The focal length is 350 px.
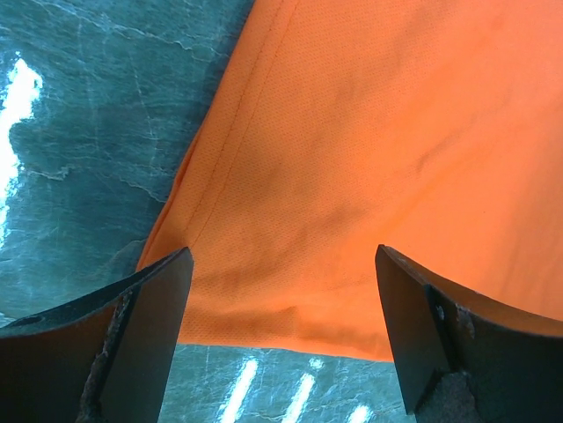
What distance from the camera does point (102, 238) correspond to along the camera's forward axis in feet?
0.460

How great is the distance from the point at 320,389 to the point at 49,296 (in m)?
0.181

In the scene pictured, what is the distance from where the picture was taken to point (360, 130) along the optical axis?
7.06 inches

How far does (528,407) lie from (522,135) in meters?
0.242

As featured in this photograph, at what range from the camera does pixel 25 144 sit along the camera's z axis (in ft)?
0.388

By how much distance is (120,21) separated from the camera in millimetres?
119

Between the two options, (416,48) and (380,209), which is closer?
(416,48)

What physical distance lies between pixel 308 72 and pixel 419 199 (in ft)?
0.366

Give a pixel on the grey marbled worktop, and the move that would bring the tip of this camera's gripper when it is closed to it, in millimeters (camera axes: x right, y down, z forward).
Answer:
[88, 132], offset (-71, -48, -24)

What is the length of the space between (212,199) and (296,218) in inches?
1.83

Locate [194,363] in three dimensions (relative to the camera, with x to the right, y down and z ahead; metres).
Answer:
(-0.049, 0.080, 0.183)

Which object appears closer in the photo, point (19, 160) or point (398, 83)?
point (19, 160)

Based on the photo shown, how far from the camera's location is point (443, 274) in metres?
0.260

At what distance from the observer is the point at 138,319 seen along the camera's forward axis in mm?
94

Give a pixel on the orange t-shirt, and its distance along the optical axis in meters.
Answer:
(352, 150), 0.181 meters

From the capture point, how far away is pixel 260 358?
0.203 metres

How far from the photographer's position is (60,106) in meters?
0.119

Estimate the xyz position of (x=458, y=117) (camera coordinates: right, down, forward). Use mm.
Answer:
(105, -58, 208)

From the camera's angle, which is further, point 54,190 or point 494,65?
point 494,65
